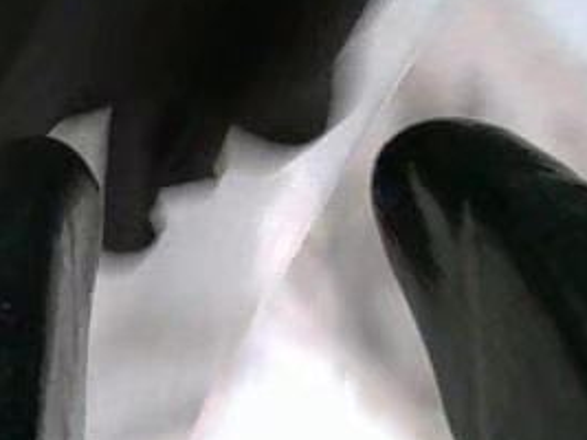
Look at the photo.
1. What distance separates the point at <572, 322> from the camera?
~6.8 centimeters.
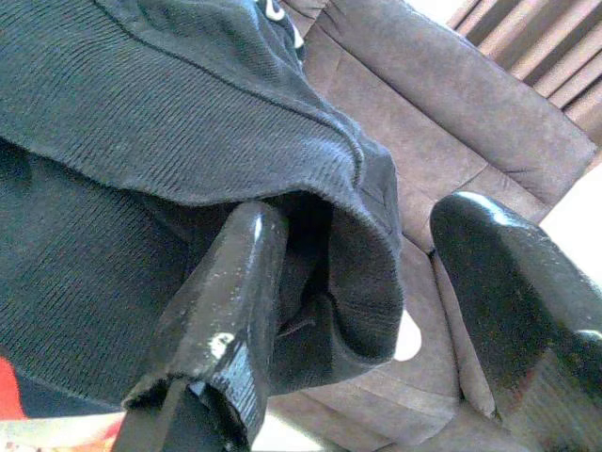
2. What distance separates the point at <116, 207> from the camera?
~9.8 centimeters.
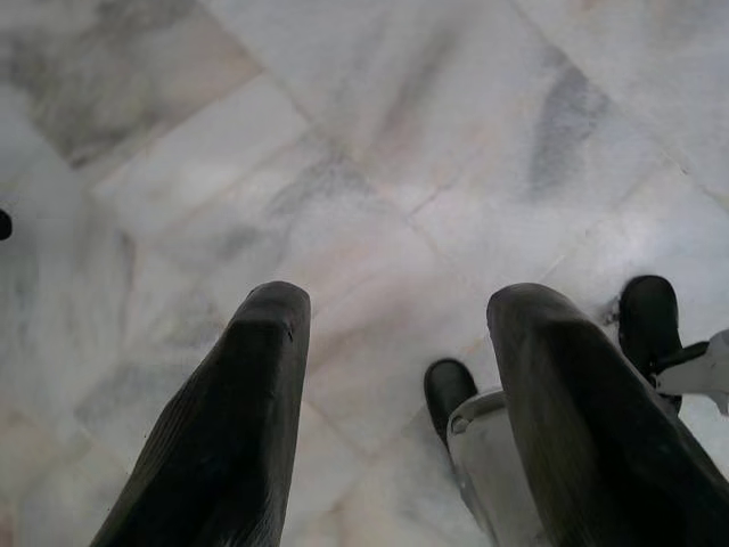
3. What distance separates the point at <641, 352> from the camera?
~57.6 centimeters.
